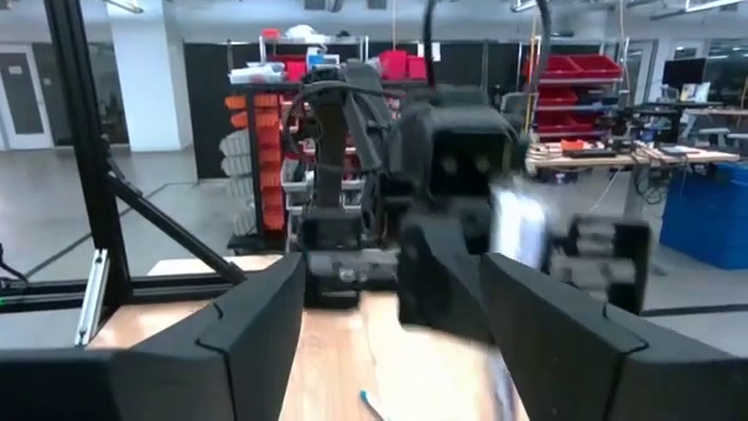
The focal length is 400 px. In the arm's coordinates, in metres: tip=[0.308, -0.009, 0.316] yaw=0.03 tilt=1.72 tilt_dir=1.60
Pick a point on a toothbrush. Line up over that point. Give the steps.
Toothbrush: at (372, 404)
Going straight down, the gripper lands: below the picture
Error right in the picture ≈ 0.000 m
Error up in the picture ≈ 0.307 m
Picture right, in the arm's axes = (cos(yaw), sin(yaw)) = (cos(0.03), sin(0.03)) = (1.000, 0.030)
Picture up, in the arm's axes = (-sin(yaw), cos(yaw)) = (-0.030, 1.000)
Move = error right × picture right + error up × picture up = 0.000 × (1.000, 0.030) + 0.307 × (-0.030, 1.000) = (-0.009, 0.307) m
Goal = tip + move = (0.308, -0.009) + (-0.009, 0.307) = (0.299, 0.298) m
Length of the move = √((-0.009)² + 0.307²) = 0.307 m
Lined up to begin with (within 0.02 m)? 0.307 ≥ 0.02, so no
